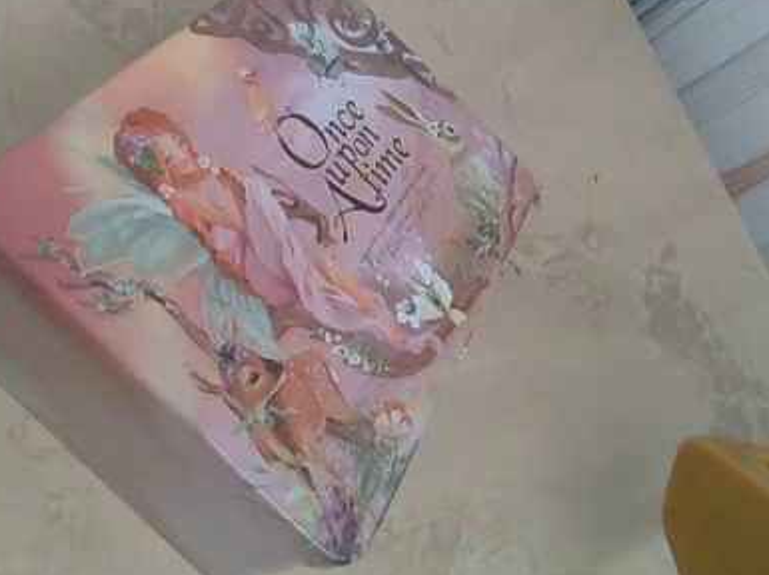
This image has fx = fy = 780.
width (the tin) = 7 in
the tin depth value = 11 in
